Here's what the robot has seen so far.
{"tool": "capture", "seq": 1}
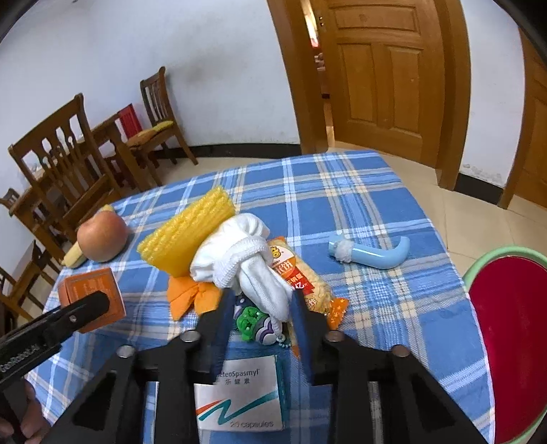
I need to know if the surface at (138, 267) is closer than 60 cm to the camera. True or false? True.
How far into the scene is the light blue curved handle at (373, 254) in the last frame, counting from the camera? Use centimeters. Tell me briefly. Estimated at 16.1 cm.
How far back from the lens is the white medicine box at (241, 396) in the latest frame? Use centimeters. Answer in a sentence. The depth is 9.7 cm.
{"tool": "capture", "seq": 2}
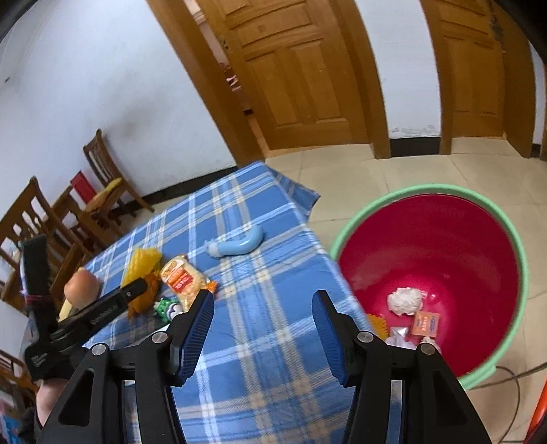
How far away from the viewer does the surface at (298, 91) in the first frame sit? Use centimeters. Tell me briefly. Approximately 108.0 cm.
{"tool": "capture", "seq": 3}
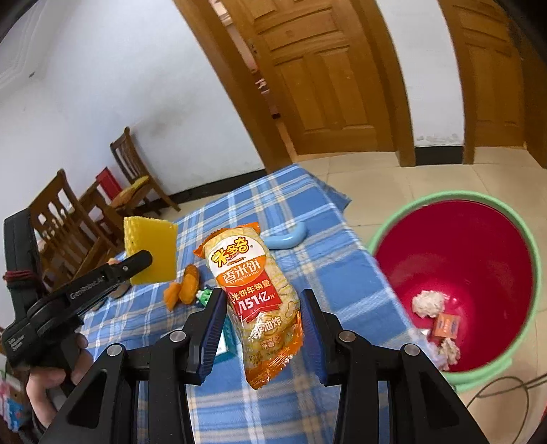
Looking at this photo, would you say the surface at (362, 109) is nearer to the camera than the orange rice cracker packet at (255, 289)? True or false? False.
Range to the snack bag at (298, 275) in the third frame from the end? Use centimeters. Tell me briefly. Close to 15.4 cm.
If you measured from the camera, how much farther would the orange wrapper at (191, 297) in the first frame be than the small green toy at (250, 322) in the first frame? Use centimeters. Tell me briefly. Close to 2.7 cm.
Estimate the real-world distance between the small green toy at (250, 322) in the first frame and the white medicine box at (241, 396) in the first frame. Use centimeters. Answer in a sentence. It comes to 5.3 cm.
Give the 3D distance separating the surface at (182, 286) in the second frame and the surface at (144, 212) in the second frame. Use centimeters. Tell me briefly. About 202.5 cm.
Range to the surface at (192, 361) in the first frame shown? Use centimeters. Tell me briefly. Roughly 6.3 cm.
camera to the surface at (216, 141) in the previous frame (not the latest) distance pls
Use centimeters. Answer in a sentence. I'd say 133.8 cm.
